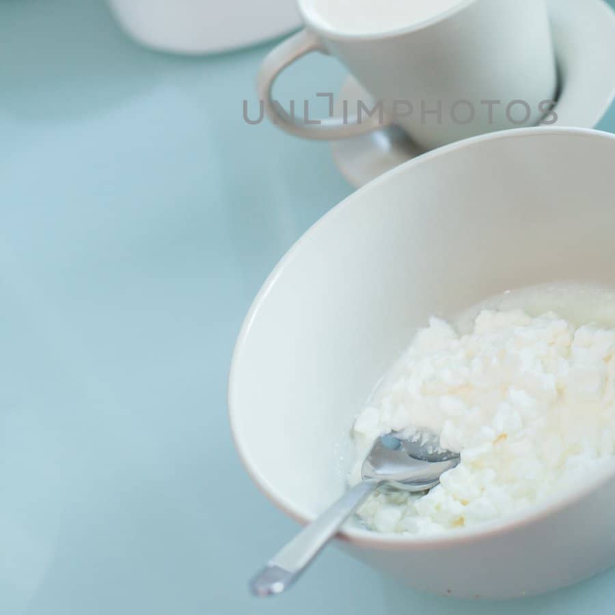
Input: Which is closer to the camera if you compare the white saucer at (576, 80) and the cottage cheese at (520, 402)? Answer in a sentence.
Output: The cottage cheese is nearer.
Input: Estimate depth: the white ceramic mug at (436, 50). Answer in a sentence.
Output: The white ceramic mug at (436, 50) sits about 22.3 in away.
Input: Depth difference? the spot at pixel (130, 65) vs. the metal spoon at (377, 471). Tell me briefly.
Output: 10.3 in.
